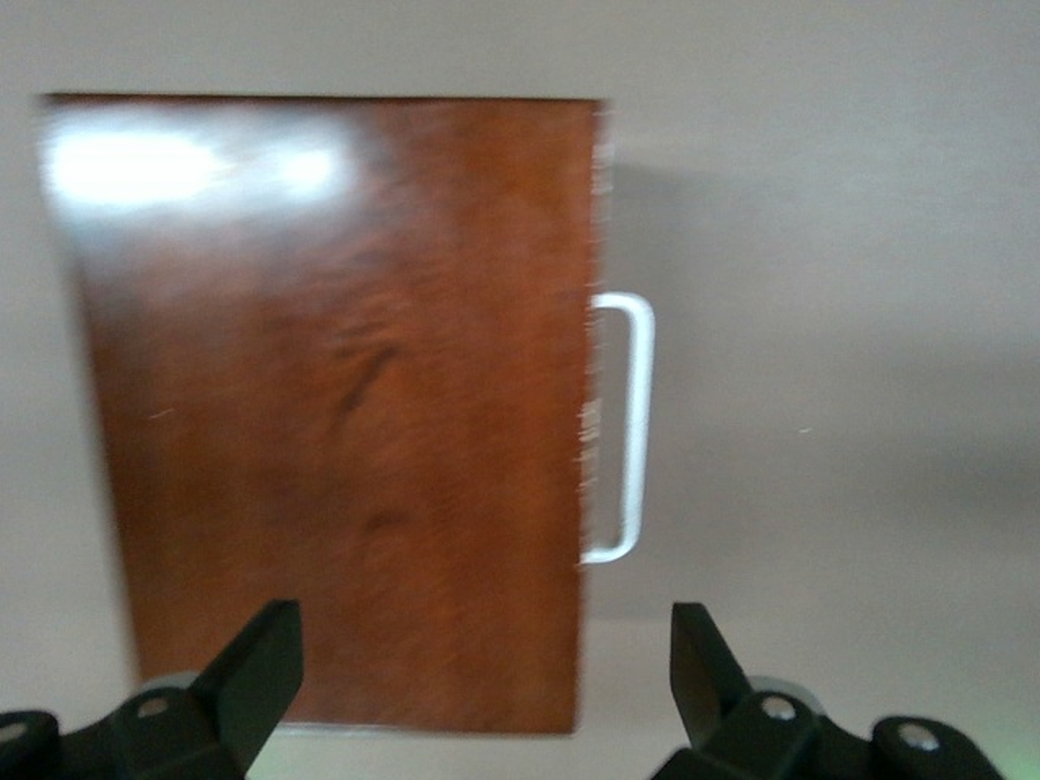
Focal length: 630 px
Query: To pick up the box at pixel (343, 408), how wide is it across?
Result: 25.2 cm
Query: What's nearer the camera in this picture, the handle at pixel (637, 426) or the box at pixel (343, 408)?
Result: the box
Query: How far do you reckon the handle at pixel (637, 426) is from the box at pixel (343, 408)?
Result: 29.1 cm
